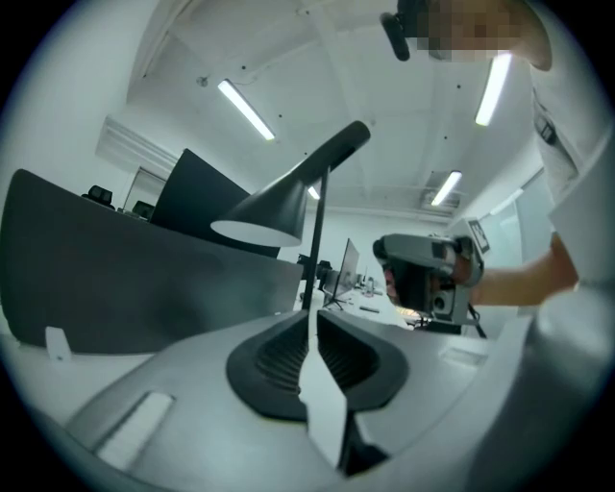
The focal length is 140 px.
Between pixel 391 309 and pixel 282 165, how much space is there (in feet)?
13.460

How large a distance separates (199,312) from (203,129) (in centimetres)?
376.1

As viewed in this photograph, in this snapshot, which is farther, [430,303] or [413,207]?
[413,207]

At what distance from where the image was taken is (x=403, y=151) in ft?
8.275

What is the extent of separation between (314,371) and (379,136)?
352.1 centimetres

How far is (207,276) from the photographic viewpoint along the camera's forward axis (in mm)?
272

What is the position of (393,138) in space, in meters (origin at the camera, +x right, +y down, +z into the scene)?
(1.700, -2.090, 2.311)

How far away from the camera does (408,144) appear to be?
2315mm

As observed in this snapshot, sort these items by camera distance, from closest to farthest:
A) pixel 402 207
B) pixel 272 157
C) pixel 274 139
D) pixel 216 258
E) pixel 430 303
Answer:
pixel 430 303 → pixel 216 258 → pixel 274 139 → pixel 272 157 → pixel 402 207

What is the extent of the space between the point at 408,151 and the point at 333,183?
2226 mm

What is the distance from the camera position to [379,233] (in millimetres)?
4127

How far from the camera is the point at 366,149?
2.649 m

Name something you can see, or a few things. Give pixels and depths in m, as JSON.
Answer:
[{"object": "shade", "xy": [258, 216], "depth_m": 0.174}]

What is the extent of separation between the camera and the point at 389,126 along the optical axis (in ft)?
6.804

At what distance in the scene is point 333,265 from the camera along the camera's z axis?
4.325 metres

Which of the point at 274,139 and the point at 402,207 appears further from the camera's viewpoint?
the point at 402,207

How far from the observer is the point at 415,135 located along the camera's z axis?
6.714 feet

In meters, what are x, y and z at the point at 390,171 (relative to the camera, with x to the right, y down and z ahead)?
(2.096, -1.825, 3.232)
